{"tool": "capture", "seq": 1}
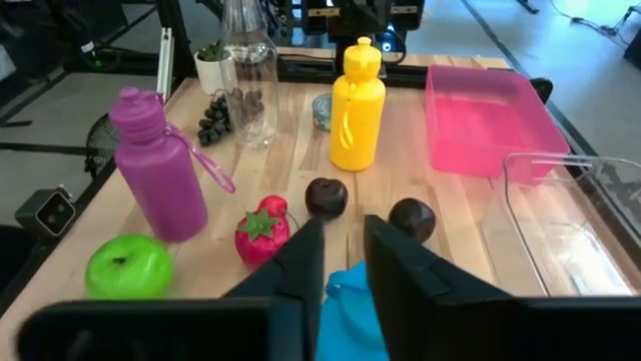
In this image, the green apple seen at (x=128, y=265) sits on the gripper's left.
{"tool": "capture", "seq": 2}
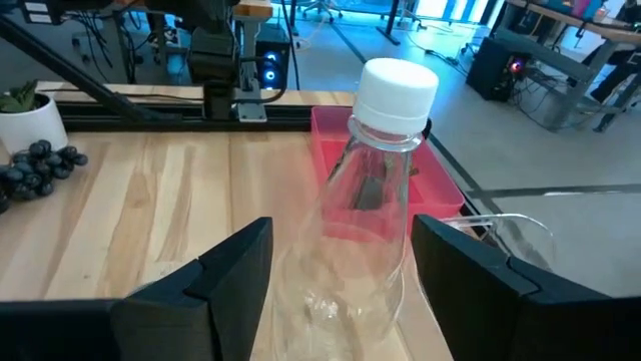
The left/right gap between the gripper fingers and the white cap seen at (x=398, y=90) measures 1.7 centimetres right.
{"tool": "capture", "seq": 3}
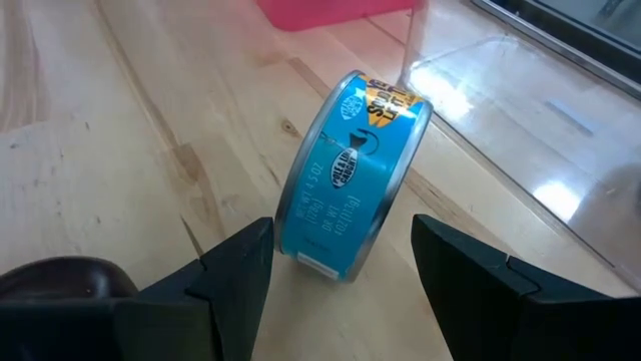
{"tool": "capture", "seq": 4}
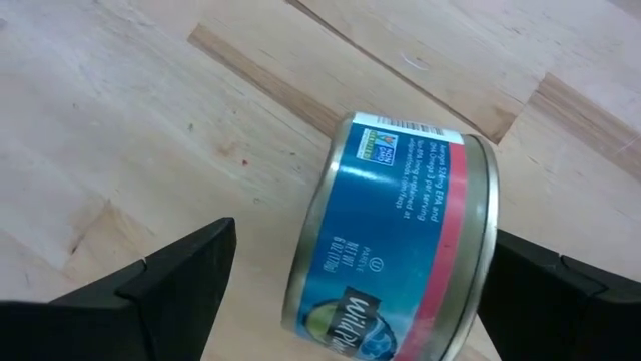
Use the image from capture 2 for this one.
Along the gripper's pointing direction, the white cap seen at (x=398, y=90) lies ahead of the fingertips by 2.2 centimetres.
